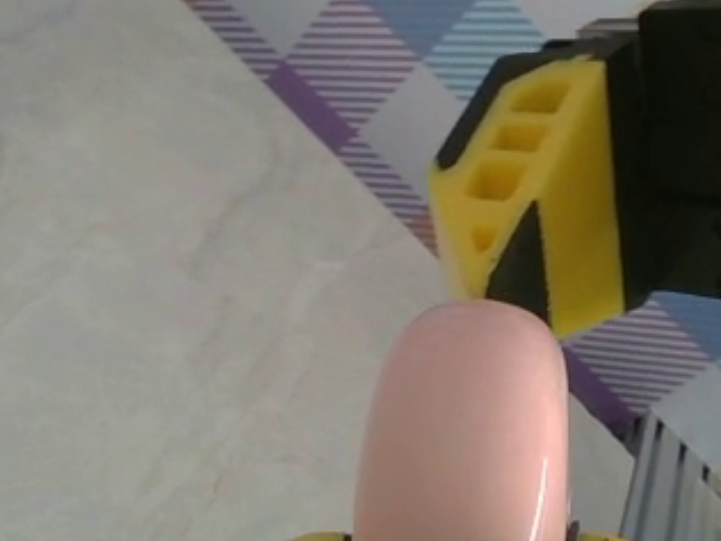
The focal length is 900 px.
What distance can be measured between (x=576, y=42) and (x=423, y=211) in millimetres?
590

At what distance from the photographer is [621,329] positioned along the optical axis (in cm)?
75.2

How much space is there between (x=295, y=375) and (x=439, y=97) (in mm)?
303

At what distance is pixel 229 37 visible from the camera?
787 mm

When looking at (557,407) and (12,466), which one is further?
(12,466)

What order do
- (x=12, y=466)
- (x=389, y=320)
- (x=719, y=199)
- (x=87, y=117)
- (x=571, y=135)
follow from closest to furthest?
1. (x=571, y=135)
2. (x=719, y=199)
3. (x=12, y=466)
4. (x=87, y=117)
5. (x=389, y=320)

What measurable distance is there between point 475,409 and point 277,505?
0.406 meters

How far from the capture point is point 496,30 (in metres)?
0.693

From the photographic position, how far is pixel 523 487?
3.05 inches

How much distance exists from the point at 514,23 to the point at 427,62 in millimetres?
80

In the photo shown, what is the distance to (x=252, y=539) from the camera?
0.447 meters

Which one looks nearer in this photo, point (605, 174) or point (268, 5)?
point (605, 174)

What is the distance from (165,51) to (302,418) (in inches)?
11.50

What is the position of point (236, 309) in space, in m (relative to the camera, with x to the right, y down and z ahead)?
(-0.072, 0.023, 0.538)

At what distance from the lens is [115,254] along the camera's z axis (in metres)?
0.505

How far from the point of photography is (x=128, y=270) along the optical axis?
1.657 ft

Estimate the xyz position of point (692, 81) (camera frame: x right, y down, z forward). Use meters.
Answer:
(0.071, -0.041, 0.185)

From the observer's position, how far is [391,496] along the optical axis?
3.13 inches

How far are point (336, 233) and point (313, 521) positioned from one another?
22.9 centimetres

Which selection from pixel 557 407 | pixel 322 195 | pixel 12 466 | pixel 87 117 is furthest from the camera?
pixel 322 195

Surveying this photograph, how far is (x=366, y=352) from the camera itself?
58.4cm

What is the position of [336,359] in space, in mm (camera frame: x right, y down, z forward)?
(-14, 55, 563)

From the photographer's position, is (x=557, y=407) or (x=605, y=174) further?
(x=605, y=174)
